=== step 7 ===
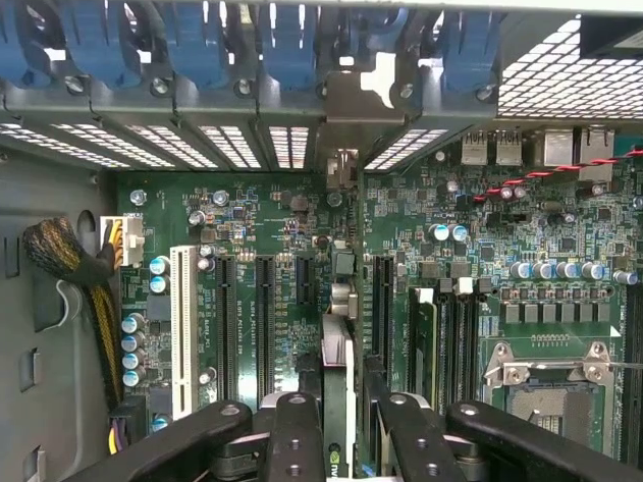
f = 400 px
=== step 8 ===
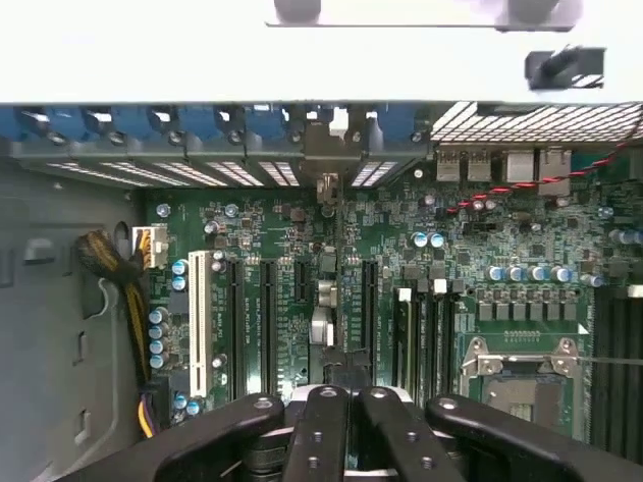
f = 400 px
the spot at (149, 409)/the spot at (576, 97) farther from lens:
The spot at (149, 409)
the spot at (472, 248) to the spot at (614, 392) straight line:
0.13 m
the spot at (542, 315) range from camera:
0.24 m
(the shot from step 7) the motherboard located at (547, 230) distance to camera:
0.22 m
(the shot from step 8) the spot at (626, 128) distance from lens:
0.17 m
